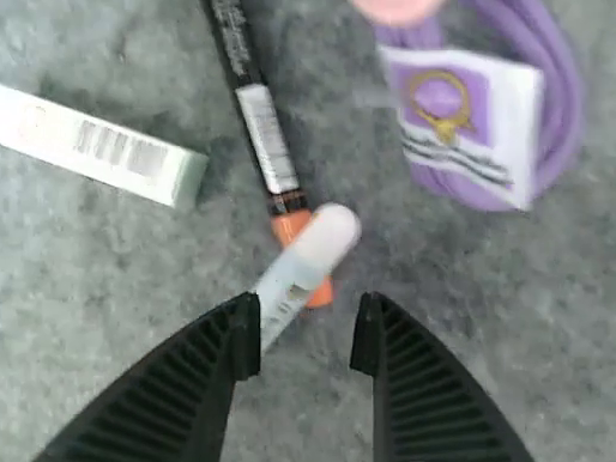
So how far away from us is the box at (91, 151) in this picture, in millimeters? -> 143 mm
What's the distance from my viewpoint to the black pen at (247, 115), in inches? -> 5.6 in
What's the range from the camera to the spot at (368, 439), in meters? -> 0.150 m
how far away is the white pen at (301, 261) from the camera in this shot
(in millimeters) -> 133 mm
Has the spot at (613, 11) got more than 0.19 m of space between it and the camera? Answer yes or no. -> no
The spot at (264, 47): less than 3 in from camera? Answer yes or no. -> no
